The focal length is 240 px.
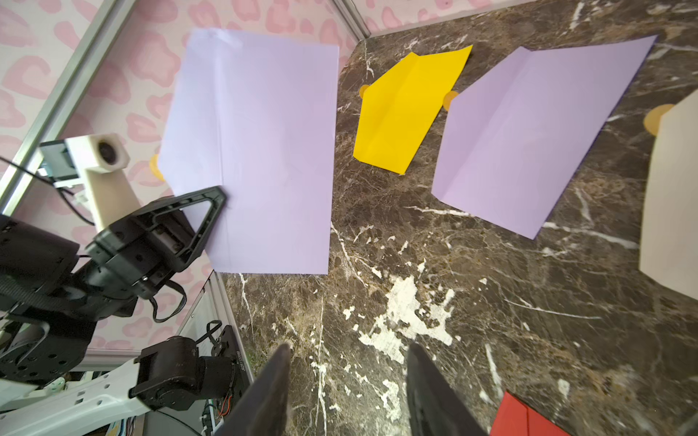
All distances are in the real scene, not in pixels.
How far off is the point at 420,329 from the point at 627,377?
160mm

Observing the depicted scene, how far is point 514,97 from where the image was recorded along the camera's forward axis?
0.313 meters

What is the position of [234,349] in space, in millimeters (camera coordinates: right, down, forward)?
(-223, 244, 487)

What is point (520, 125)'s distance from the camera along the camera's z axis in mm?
295

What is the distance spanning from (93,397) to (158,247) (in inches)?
11.05

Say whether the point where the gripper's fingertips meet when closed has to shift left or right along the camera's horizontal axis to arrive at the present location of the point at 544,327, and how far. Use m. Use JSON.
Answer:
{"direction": "right", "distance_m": 0.176}

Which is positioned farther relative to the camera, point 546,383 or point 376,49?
point 376,49

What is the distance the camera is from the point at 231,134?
22.4 centimetres

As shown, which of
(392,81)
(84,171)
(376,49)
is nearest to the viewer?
(84,171)

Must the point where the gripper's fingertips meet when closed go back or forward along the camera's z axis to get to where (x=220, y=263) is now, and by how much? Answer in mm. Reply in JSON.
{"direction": "forward", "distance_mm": 141}

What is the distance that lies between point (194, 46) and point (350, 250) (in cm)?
29.8

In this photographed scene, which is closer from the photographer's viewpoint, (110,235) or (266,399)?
(266,399)

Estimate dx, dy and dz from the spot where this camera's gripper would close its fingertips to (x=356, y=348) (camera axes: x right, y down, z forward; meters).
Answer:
(0.013, 0.110, 0.230)

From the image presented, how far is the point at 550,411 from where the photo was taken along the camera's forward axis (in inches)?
7.75

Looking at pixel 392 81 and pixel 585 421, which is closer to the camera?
pixel 585 421

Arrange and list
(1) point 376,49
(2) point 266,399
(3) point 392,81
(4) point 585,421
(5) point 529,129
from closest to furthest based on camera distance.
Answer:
(2) point 266,399, (4) point 585,421, (5) point 529,129, (3) point 392,81, (1) point 376,49

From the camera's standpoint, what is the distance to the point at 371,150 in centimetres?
45.2

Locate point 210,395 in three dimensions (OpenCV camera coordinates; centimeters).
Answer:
(-23.1, 28.0, 41.4)

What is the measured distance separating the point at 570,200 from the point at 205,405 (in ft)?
2.141

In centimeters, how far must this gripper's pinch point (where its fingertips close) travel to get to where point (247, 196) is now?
18.6

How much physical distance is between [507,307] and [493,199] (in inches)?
4.44

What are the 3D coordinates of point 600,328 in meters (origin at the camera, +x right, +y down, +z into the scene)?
(0.205, 0.083, 0.197)

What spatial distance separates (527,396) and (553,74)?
0.328 meters

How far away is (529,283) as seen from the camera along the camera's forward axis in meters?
0.236

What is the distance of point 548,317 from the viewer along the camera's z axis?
218 mm

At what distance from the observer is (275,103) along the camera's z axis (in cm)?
21.9

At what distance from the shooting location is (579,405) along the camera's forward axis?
0.621 feet
